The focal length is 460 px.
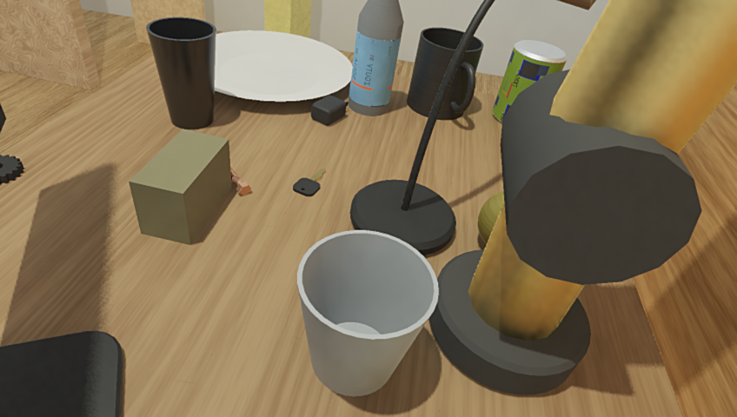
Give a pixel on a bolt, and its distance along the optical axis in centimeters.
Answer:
(240, 184), 47.7 centimeters

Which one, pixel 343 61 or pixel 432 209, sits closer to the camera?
pixel 432 209

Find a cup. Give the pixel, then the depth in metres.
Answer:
(362, 301), 0.363 metres

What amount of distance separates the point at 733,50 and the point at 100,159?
53.7 cm

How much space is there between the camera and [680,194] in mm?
233

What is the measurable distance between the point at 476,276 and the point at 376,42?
14.10 inches

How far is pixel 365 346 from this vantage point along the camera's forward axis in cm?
27.0

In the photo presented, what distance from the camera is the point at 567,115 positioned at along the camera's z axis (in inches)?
10.07

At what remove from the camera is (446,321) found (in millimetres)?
353

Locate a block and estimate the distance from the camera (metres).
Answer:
(182, 186), 0.389 metres

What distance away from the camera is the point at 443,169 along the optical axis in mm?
574

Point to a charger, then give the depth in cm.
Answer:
(328,109), 60.3 cm

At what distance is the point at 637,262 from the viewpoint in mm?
264

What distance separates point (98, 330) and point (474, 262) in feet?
0.988

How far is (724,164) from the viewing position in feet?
1.411

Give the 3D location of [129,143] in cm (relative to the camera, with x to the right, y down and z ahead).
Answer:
(-27.2, -7.4, 52.6)

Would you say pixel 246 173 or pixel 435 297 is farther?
pixel 246 173

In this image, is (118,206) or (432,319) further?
(118,206)

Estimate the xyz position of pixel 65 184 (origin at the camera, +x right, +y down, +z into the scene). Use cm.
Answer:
(-30.1, -2.4, 45.9)

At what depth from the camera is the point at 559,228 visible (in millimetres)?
259

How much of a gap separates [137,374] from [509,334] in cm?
26.7
